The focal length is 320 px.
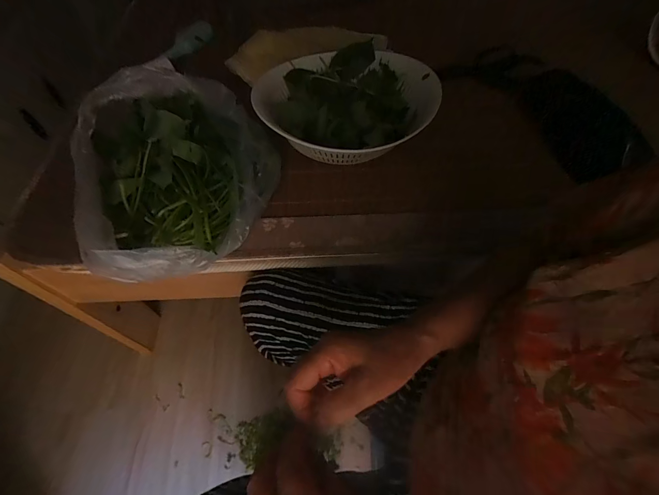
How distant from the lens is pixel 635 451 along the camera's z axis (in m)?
0.184

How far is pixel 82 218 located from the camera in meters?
0.381

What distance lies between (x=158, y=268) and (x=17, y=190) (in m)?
0.832

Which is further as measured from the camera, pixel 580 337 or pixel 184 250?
pixel 184 250

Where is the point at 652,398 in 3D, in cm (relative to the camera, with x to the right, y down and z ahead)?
(19.0, 8.9, 19.1)

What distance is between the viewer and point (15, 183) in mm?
882

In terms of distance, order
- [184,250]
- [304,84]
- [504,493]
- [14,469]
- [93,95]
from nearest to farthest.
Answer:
1. [504,493]
2. [184,250]
3. [93,95]
4. [304,84]
5. [14,469]

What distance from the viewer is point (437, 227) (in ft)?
1.511

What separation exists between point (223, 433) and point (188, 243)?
540 mm

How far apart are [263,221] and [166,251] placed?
0.136 m

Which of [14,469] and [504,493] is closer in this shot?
[504,493]

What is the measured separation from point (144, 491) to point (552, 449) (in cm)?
82.3

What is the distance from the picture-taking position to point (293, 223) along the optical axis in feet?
1.532

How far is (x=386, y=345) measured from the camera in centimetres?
26.1

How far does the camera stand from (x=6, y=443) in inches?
28.39

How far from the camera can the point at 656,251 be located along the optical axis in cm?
20.5

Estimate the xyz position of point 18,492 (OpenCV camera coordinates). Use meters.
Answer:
(-0.665, 0.524, 0.694)

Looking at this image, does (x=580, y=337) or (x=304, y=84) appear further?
(x=304, y=84)

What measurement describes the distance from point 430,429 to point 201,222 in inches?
13.69

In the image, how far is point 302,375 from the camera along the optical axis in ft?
0.845

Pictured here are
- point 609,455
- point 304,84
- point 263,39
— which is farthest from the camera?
point 263,39

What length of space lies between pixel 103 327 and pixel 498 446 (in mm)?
725

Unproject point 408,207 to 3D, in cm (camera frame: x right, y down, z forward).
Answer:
(12.1, -6.0, 49.3)
